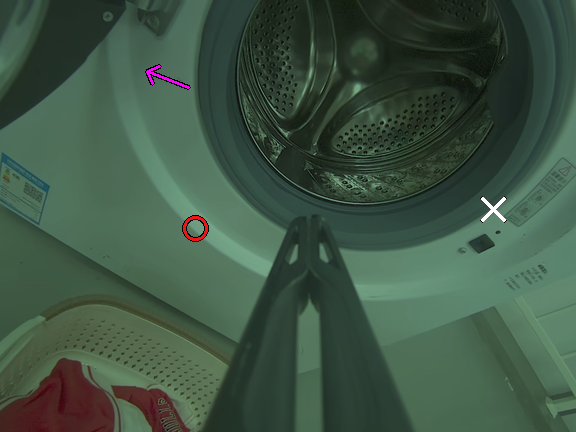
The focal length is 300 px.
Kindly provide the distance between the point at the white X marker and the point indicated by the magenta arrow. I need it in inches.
15 inches
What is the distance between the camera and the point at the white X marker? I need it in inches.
12 inches
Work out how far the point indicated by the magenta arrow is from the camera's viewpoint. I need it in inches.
12 inches
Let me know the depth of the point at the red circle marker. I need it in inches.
16 inches
